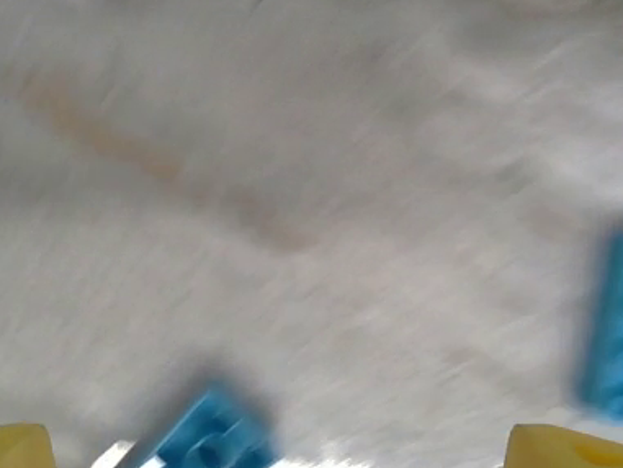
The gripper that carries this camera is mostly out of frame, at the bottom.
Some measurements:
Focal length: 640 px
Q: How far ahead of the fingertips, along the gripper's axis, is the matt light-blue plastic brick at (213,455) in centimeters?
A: about 8.3 centimeters
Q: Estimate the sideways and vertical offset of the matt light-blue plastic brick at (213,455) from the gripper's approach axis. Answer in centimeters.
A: 2.0 centimeters to the left, 8.5 centimeters down
